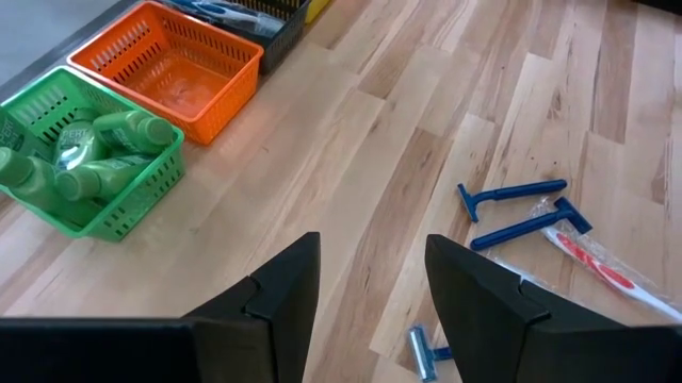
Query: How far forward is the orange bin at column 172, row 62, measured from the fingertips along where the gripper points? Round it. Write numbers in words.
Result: thirteen inches
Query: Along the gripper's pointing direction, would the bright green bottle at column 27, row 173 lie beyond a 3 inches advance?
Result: yep
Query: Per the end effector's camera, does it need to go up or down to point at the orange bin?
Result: up
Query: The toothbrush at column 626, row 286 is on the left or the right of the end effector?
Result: right
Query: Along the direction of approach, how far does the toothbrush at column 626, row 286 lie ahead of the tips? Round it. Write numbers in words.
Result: six inches
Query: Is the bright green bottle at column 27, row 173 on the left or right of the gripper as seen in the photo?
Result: left
